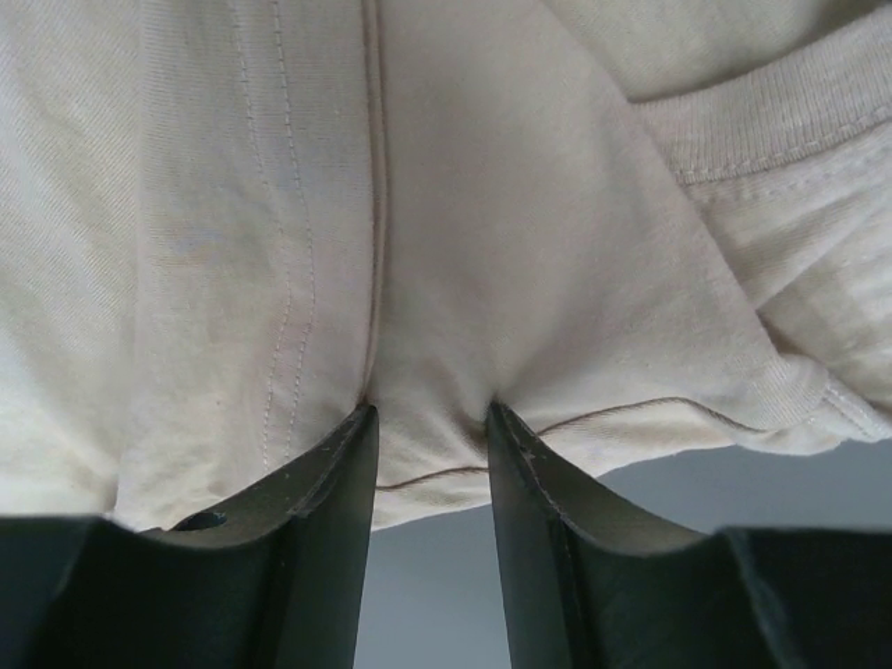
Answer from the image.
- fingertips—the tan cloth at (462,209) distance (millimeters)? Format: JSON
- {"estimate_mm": 57}
